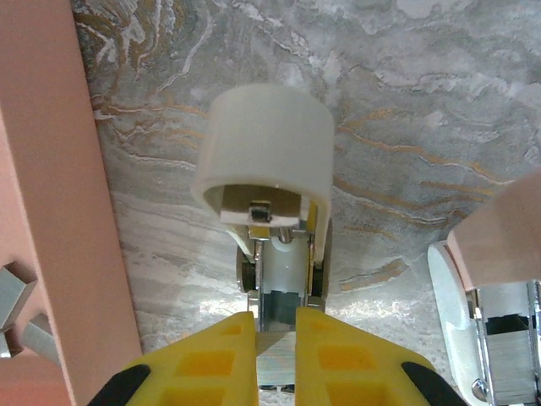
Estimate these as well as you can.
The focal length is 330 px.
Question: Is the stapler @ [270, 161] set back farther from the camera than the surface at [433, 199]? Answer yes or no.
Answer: No.

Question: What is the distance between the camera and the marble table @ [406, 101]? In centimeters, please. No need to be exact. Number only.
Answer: 10

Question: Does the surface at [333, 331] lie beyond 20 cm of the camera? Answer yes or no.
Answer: No.

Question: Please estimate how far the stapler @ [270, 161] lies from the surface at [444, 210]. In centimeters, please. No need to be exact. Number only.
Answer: 8

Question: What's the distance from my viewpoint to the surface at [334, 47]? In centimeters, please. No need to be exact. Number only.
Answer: 10

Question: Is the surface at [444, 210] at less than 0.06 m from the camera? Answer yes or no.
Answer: No.

